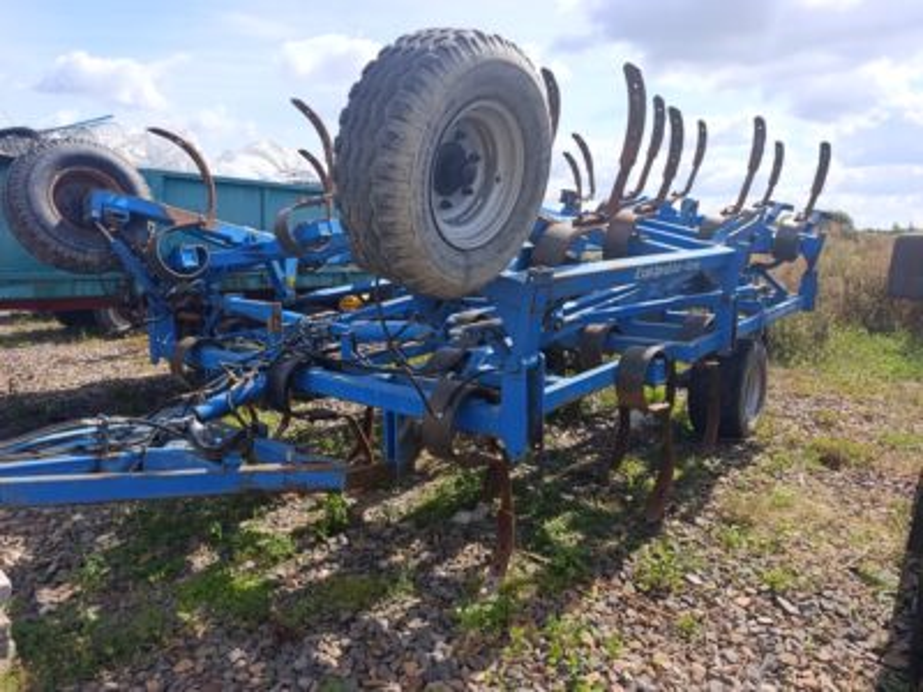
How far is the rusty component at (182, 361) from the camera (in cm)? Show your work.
Endpoints: (189, 335), (186, 386)
Physical span ≈ 31.5 cm
Span in the image = sqrt((189 - 186)^2 + (386 - 335)^2) = 51 px
Focal length ≈ 610 px
Distance = focal length * physical span / span in the image = 610 * 31.5 / 51 = 376.8 cm
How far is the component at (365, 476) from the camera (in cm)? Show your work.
Endpoints: (345, 479), (391, 474)
Physical span ≈ 18.5 cm
Span in the image = sqrt((391 - 345)^2 + (479 - 474)^2) = 46 px
Distance = focal length * physical span / span in the image = 610 * 18.5 / 46 = 245.3 cm
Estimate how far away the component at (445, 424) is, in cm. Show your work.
Endpoints: (458, 380), (435, 456)
Physical span ≈ 31.3 cm
Span in the image = sqrt((458 - 435)^2 + (456 - 380)^2) = 79 px
Distance = focal length * physical span / span in the image = 610 * 31.3 / 79 = 241.7 cm
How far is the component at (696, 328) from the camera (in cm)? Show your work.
Endpoints: (681, 325), (712, 325)
Physical span ≈ 23.0 cm
Span in the image = 712 - 681 = 31 px
Distance = focal length * physical span / span in the image = 610 * 23.0 / 31 = 452.6 cm
